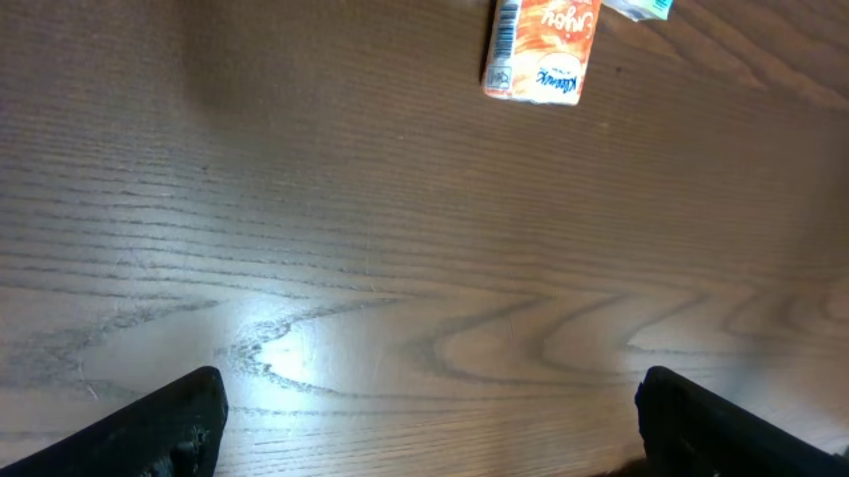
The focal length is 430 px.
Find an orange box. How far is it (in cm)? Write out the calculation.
Pixel: (544, 28)
Opposite edges: (491, 38), (587, 56)
Apparent span = √((587 − 491)² + (56 − 38)²) = 98 px
Actual span ≈ 5.3 cm
Depth = focal length × actual span ÷ apparent span = 430 × 5.3 ÷ 98 = 23.3 cm
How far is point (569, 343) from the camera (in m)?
0.357
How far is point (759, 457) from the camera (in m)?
0.061
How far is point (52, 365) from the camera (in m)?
0.208
